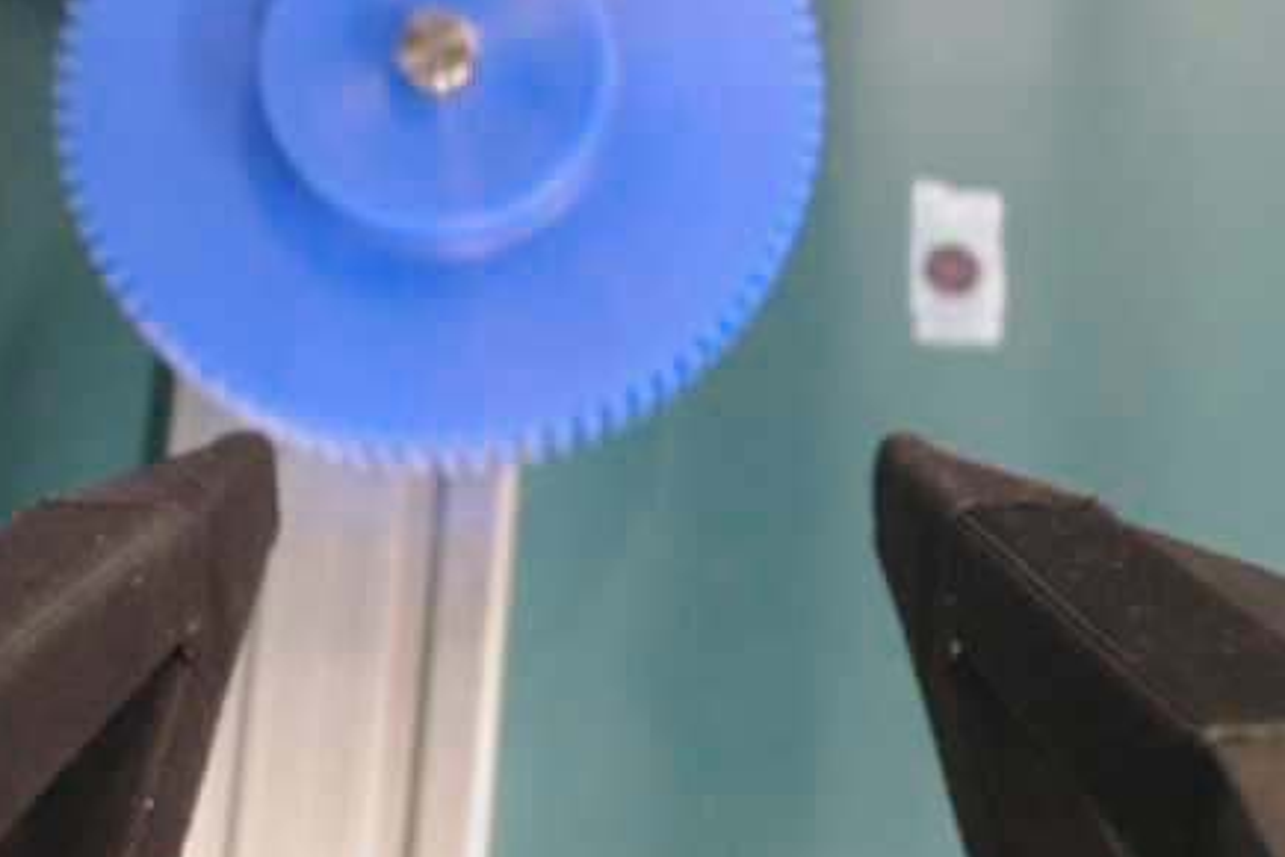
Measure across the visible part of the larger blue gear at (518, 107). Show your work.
Actual size ~ 12.2 cm
Edges: (60, 107), (819, 107)
Apparent size = 819 - 60 = 759 px
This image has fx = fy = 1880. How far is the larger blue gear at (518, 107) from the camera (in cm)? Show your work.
Distance from the camera = focal length * actual size / apparent size = 1880 * 12.2 / 759 = 30.2 cm
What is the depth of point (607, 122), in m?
0.296
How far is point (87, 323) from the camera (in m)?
0.360
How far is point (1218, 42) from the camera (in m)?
0.385
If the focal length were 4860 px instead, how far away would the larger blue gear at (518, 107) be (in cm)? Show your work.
Distance from the camera = focal length * actual size / apparent size = 4860 * 12.2 / 759 = 78.1 cm
